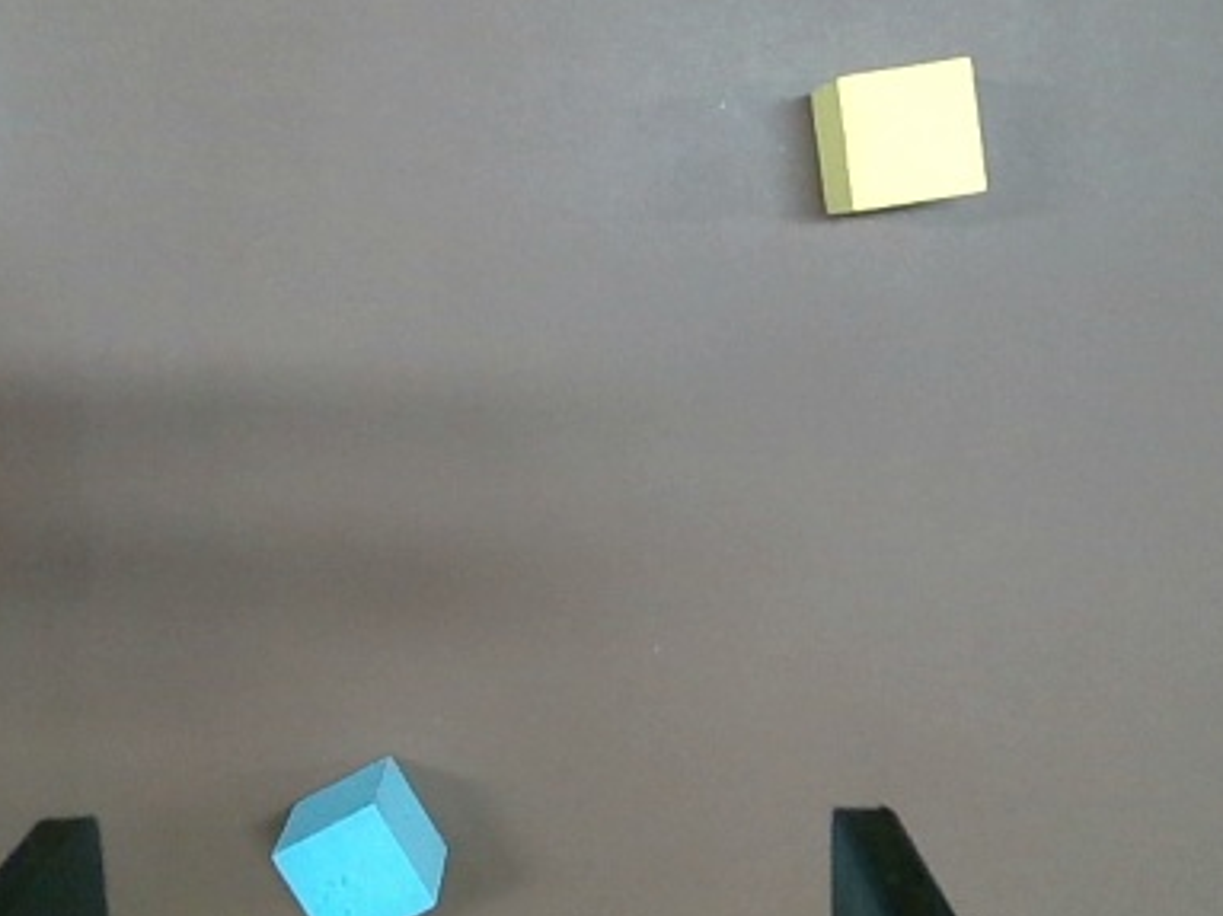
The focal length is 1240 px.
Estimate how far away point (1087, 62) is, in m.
0.587
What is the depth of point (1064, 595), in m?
0.622
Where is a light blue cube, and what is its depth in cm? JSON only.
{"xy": [359, 853], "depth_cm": 59.5}
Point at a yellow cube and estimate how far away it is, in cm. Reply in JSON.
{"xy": [898, 132], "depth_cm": 53.1}
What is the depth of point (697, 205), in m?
0.604
